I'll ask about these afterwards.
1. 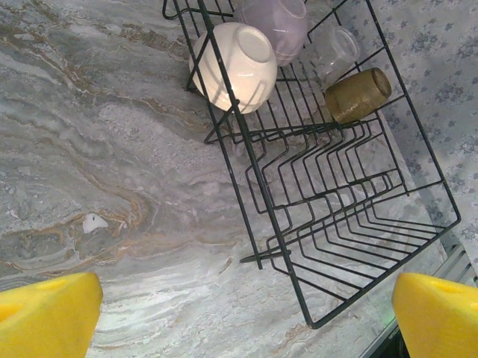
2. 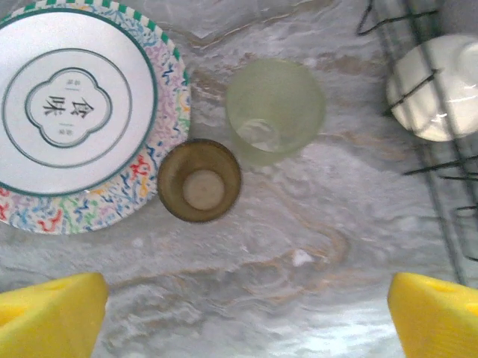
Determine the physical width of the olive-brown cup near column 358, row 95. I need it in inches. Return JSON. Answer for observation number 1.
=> {"answer_in": 2.5}
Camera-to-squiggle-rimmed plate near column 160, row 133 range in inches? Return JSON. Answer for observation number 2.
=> {"answer_in": 12.5}
